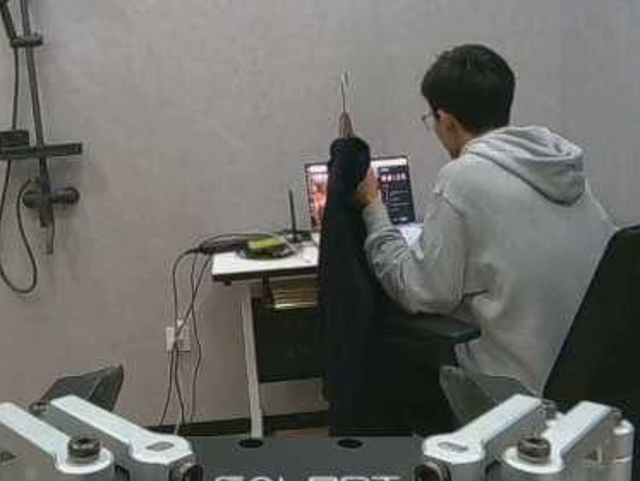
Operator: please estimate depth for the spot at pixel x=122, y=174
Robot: The depth is 90.9 inches.
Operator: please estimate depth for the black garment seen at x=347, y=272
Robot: The depth is 55.5 inches.
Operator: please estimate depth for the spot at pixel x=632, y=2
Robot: The depth is 79.5 inches.
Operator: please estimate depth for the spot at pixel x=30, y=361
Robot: The depth is 93.7 inches.
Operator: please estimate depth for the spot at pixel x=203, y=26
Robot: The depth is 88.9 inches.
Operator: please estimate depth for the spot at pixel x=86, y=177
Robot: The depth is 90.3 inches.
